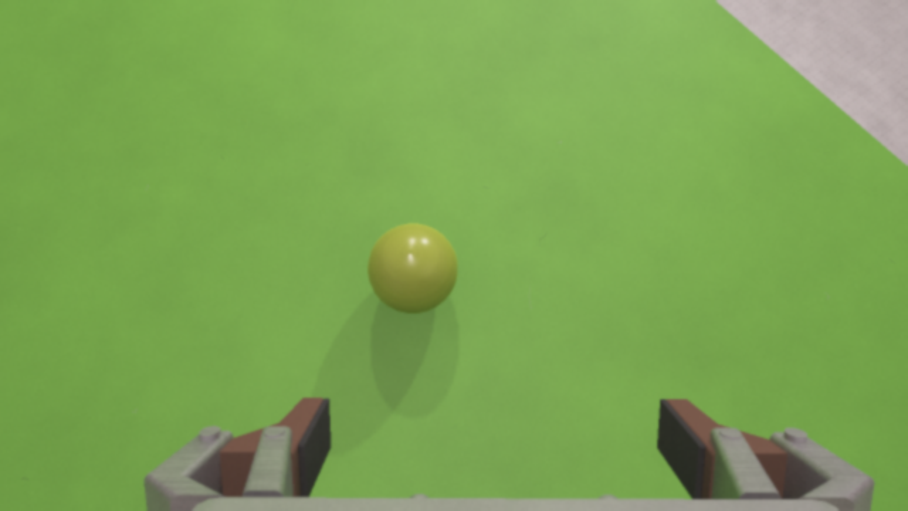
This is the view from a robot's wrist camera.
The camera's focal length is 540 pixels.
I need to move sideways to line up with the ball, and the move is 0.028 m to the left.
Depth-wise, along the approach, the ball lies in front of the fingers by 0.075 m.
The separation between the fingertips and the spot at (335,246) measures 0.143 m.
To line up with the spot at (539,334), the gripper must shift right.
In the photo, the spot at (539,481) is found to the right of the gripper.
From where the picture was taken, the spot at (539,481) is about 0.226 m away.
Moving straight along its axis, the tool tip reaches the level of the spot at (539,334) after 0.099 m.
